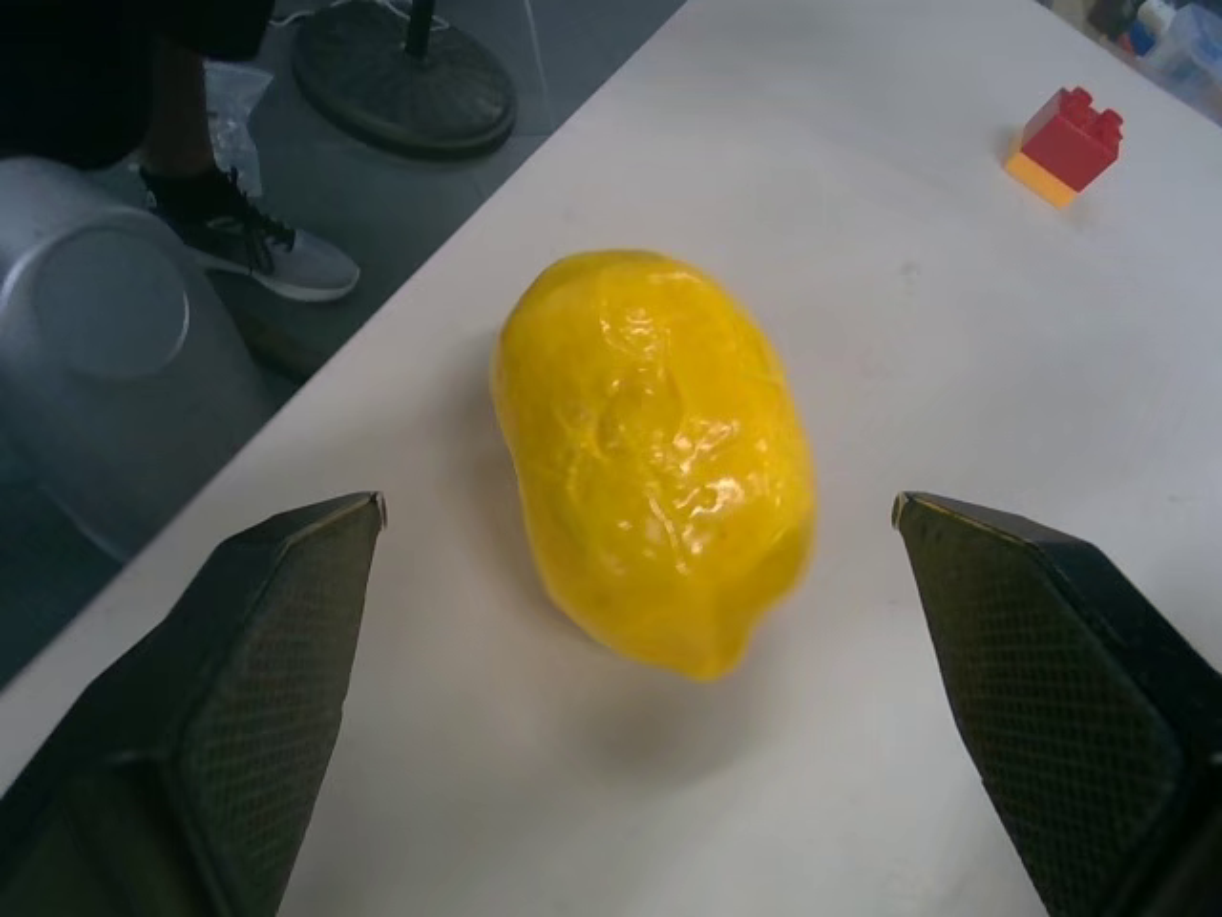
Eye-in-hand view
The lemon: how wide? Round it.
0.05 meters.
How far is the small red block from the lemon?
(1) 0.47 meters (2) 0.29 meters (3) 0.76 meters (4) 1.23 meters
(2) 0.29 meters
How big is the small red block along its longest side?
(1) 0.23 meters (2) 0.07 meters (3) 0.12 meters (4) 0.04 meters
(4) 0.04 meters
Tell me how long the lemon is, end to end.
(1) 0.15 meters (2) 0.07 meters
(2) 0.07 meters
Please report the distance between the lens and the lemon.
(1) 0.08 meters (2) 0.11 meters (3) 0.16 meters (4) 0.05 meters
(2) 0.11 meters
